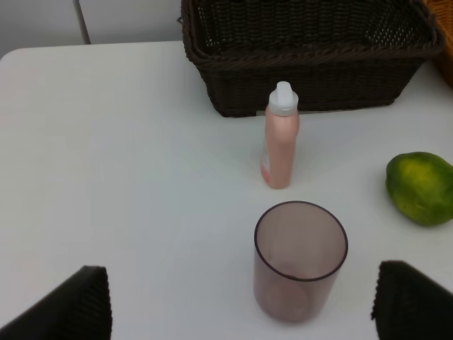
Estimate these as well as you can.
Suppose a gust pushed the fruit seen at x=419, y=183 leftward in the camera's view. Would that bring it nearer to the cup side to side?
Answer:
yes
Filling the blank in 'the pink bottle seen at x=282, y=115 is to the ___ of the fruit seen at x=419, y=183', which word makes it false, right or left?
Answer:
right
To fix the centring error on the cup, should the camera be rotated right or left?
Answer:
right
In a top-bottom mirrored copy of this photo, which side shows the dark basket seen at x=348, y=54, left or right?
Answer:
right
Once the picture is rotated 180 degrees, which would have the larger top-origin y pixel value, the cup or the fruit seen at x=419, y=183?
Answer:
the fruit
